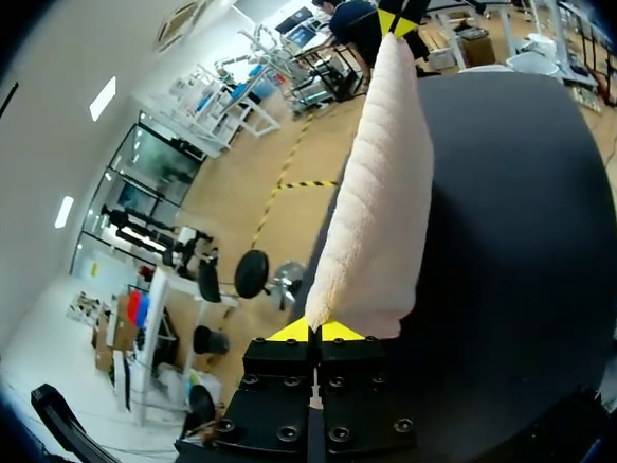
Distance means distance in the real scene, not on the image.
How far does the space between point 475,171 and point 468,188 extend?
4.4cm

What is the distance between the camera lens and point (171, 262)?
217.1 cm

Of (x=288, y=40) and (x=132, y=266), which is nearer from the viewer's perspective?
(x=288, y=40)

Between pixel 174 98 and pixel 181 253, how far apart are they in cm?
268.7

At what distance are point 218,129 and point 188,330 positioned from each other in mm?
3331

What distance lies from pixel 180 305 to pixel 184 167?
3145 mm

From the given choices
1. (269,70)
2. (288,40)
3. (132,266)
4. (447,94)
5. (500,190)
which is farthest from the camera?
(132,266)

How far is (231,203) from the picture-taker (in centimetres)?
269.8

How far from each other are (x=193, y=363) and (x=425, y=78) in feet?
9.261

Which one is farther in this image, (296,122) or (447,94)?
(296,122)

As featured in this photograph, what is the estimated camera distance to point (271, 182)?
2271 mm

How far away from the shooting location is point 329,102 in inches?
87.33

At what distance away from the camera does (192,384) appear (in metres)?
1.458

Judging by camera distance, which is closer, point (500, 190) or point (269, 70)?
point (500, 190)

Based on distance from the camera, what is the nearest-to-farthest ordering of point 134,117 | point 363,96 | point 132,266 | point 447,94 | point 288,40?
point 447,94, point 288,40, point 363,96, point 134,117, point 132,266

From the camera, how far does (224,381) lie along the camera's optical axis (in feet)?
4.979

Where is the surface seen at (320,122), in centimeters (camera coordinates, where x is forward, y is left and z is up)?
(218.3, -12.0, 115.6)

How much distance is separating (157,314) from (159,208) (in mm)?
3686

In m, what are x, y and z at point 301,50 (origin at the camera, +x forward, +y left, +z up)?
(1.539, 0.074, 1.633)

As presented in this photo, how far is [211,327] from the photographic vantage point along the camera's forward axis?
192.4 centimetres

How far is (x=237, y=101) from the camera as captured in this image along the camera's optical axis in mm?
2374

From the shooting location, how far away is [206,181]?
3.828 metres

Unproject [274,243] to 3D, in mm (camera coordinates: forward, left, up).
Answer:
(1849, 280, -97)
